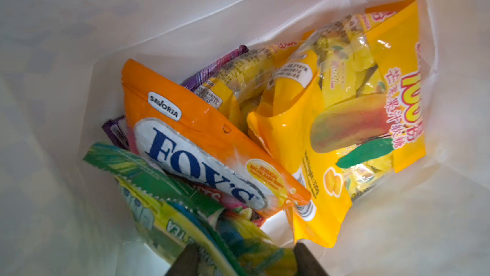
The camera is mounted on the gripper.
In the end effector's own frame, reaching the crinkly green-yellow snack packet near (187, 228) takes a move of 0.026 m left, 0.012 m up and 0.005 m forward.
